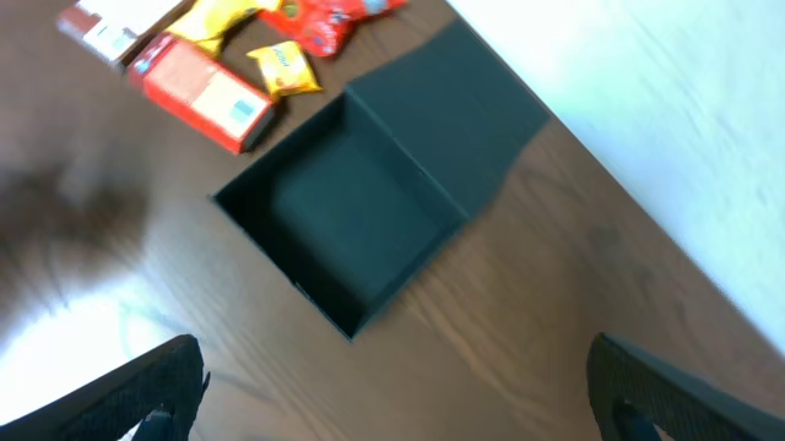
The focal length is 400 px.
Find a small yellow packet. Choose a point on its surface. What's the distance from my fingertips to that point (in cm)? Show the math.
Where the fingertips would meet: pixel (388, 364), depth ~ 9.5 cm
Small yellow packet: pixel (285, 67), depth ~ 47.8 cm
Forward = object depth - fingertip depth = 47.8 - 9.5 = 38.3 cm
Right of the fingertips ~ -12.5 cm
Down from the fingertips ~ -21.6 cm
Distance = sqrt(forward**2 + right**2 + down**2) = sqrt(38.3**2 + (-12.5)**2 + (-21.6)**2) = 45.7 cm
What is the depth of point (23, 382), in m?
0.388
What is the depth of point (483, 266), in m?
0.515
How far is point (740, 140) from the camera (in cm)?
44.2
